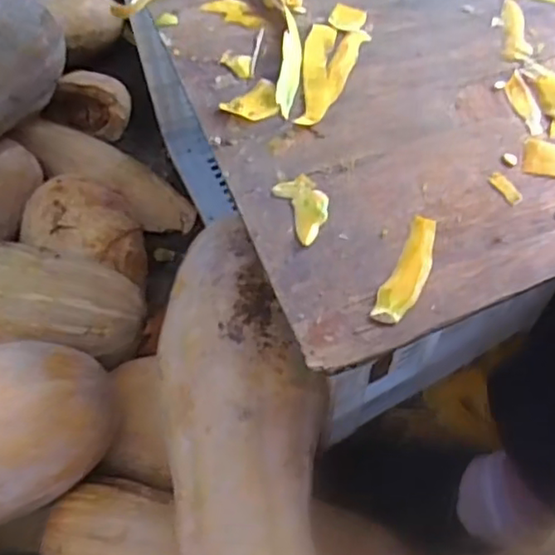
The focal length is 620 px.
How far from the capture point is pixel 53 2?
0.96m

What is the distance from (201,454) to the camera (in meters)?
0.47

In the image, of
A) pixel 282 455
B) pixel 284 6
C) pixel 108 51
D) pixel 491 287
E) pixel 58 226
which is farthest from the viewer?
pixel 108 51

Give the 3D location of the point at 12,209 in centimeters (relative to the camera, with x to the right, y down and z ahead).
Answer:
(-30.3, -8.7, 79.2)

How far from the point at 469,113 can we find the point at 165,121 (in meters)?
0.55

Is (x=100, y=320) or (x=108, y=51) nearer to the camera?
(x=100, y=320)

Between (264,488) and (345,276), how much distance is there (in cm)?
15.9

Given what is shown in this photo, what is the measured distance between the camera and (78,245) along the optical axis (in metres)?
0.73

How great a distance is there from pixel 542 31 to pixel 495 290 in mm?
294

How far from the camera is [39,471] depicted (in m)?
0.52

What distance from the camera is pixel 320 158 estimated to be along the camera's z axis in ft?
1.49

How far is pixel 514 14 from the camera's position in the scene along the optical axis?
53.7cm

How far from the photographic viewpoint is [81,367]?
1.821 feet

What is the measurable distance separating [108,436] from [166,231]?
1.205 ft

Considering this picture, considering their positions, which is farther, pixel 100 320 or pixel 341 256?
pixel 100 320

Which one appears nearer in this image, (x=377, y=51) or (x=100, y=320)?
(x=377, y=51)

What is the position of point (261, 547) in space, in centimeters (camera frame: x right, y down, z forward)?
(-0.5, 17.2, 43.4)

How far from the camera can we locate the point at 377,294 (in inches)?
15.55

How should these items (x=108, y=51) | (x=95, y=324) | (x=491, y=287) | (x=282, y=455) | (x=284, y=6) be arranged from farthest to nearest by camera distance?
(x=108, y=51), (x=95, y=324), (x=284, y=6), (x=282, y=455), (x=491, y=287)

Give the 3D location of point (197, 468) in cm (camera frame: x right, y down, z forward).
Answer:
(-5.0, 12.9, 46.7)

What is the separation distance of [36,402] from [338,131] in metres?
0.30

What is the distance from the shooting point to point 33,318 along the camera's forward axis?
60.2 cm

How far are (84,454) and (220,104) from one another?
0.29 metres
